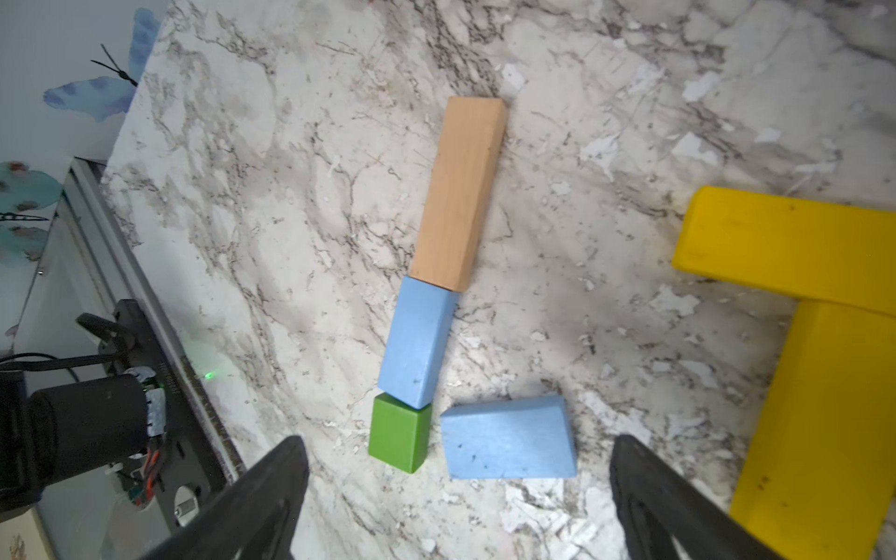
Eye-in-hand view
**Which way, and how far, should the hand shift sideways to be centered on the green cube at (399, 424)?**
3 cm to the left

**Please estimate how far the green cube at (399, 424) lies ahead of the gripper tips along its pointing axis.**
approx. 5 cm

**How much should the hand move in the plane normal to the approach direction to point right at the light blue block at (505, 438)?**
2 cm to the right; 4 cm down

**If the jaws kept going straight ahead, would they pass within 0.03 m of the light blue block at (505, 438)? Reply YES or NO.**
NO

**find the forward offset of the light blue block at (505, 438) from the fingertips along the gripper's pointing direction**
approx. 4 cm

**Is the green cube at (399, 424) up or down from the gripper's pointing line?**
down

